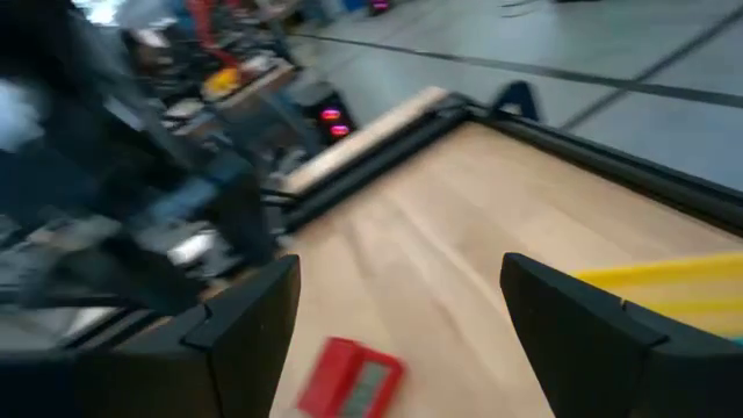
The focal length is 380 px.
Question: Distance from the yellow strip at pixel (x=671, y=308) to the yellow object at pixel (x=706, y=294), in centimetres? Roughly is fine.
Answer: ~2 centimeters.

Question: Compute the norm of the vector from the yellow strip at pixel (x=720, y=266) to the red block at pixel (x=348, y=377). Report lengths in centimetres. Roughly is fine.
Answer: ~24 centimeters.

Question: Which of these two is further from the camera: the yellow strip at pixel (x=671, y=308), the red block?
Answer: The red block.

